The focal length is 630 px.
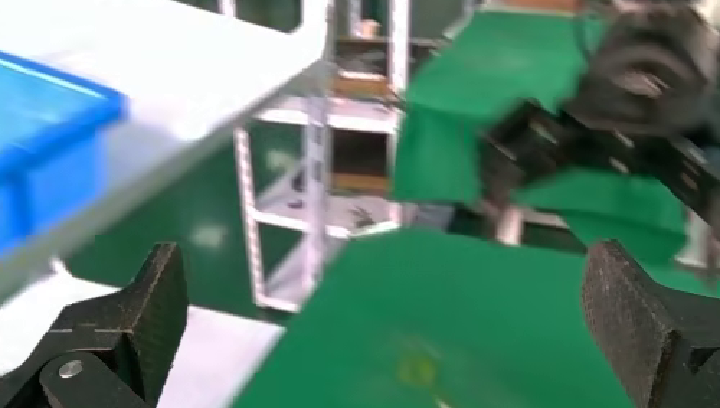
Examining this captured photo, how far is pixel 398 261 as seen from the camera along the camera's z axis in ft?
2.564

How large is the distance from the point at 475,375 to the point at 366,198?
3.742 feet

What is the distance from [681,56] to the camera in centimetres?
33.1

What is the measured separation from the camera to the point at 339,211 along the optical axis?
5.608 feet

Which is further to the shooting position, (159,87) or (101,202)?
(159,87)

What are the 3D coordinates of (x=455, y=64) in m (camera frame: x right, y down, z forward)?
(0.239, -0.350, 1.594)

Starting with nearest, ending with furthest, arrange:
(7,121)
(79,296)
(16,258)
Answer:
(16,258) → (7,121) → (79,296)

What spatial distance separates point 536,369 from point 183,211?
217.8cm

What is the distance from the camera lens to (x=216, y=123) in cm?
48.0

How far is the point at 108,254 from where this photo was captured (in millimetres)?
2311

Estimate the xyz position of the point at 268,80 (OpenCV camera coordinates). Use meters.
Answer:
(-0.085, -0.114, 0.578)

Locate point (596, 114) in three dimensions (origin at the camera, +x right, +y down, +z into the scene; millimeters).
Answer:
(121, -46, 326)

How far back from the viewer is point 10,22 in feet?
2.047

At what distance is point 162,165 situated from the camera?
0.409 meters

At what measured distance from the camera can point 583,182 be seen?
51.97 inches

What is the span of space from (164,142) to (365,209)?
50.34 inches

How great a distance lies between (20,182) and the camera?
299 millimetres

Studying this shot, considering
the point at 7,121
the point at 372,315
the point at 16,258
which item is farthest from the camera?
the point at 372,315

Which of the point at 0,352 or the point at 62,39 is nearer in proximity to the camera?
the point at 62,39

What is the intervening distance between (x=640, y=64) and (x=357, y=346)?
40.8 cm

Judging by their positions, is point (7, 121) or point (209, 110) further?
point (209, 110)

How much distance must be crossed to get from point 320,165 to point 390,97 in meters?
0.878

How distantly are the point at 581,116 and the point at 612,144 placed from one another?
0.022 m
